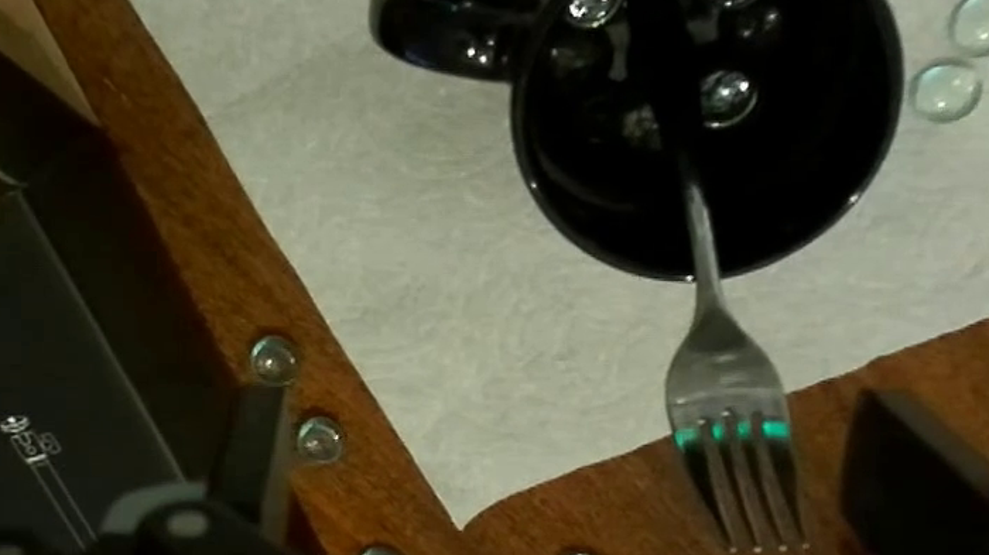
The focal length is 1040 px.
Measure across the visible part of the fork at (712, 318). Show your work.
Real size ~ 9.2 cm
Edges: (686, 163), (751, 551)
Size in pixels = sqrt((751 - 686)**2 + (551 - 163)**2) = 393 px
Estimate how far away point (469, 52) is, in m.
0.24
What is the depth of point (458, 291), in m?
0.35
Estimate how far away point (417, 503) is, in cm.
39.2
